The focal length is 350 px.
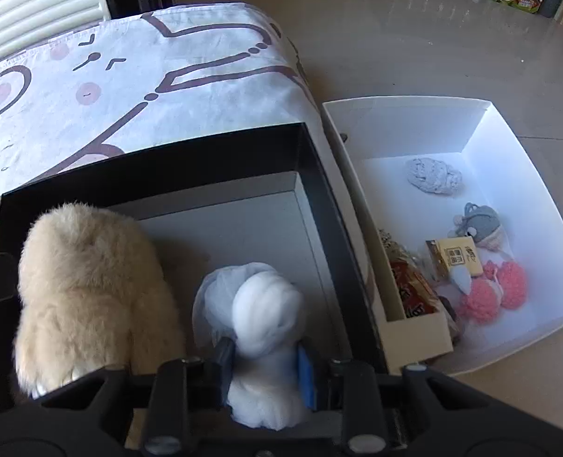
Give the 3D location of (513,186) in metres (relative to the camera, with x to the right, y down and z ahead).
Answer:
(0.320, -0.065, 0.401)

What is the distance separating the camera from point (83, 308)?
137mm

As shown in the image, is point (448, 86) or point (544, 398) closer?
point (544, 398)

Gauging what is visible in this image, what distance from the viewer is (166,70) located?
1.071 ft

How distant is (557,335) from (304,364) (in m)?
0.447

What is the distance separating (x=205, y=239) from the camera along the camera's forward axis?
0.761 ft

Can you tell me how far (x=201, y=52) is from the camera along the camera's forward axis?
341 millimetres

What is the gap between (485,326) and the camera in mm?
361

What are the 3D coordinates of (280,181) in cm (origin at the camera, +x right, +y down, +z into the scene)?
(-0.1, -3.3, 24.0)

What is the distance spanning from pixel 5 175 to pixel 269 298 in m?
0.312

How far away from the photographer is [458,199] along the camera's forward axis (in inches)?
17.77

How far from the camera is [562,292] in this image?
12.66 inches

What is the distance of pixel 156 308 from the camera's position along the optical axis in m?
0.176

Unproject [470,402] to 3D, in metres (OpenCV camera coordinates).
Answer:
(0.046, 0.040, 0.066)

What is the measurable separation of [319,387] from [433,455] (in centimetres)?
4.8

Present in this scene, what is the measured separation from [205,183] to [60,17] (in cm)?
40.1

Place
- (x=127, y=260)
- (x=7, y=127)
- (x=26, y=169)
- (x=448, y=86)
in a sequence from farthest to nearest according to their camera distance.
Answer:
(x=448, y=86)
(x=7, y=127)
(x=26, y=169)
(x=127, y=260)

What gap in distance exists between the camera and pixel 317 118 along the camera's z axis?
0.326 metres

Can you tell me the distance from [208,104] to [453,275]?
32.8cm

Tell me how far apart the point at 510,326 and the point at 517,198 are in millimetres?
171

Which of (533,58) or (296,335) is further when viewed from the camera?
(533,58)

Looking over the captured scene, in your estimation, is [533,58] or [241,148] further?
[533,58]

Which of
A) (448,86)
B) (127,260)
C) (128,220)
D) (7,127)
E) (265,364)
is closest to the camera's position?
(265,364)
